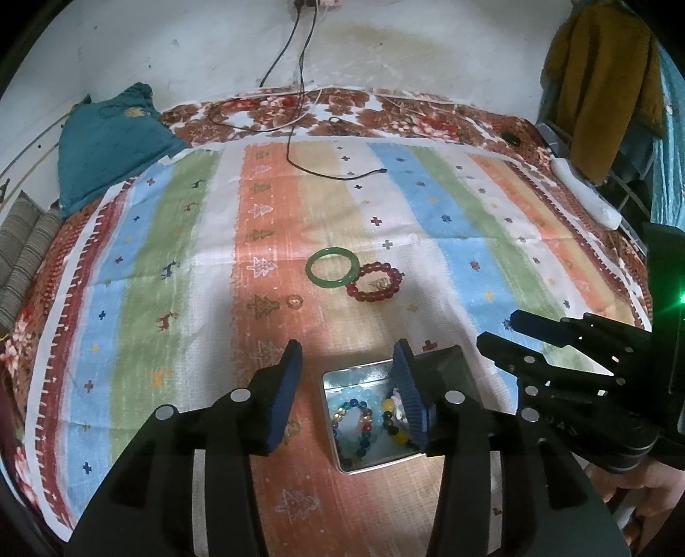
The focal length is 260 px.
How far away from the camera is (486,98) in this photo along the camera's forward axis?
2.802 feet

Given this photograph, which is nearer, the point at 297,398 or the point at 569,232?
the point at 297,398

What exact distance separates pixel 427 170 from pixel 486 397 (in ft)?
1.705

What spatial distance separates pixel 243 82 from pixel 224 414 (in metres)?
1.040

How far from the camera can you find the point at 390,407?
0.253 metres

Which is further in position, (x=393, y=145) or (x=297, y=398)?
(x=393, y=145)

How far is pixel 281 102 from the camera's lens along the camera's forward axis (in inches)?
28.34

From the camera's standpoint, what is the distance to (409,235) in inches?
16.43

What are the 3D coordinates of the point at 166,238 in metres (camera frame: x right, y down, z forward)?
(-0.302, -0.074, 0.360)

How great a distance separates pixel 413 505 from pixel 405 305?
9.67 inches

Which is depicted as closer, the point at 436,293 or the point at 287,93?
the point at 436,293

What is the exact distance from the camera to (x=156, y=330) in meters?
0.268

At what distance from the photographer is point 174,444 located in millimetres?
56

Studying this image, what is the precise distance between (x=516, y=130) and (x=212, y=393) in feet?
4.318

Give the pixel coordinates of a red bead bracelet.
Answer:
(377, 283)

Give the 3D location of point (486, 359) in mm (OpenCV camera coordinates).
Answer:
(178, 98, 294)

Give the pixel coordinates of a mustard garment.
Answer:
(600,86)

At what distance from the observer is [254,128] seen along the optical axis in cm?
62.9

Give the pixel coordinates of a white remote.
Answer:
(582, 193)

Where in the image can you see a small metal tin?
(343, 463)

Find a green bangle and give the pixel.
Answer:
[332,273]

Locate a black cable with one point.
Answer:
[288, 151]

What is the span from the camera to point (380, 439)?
0.765ft
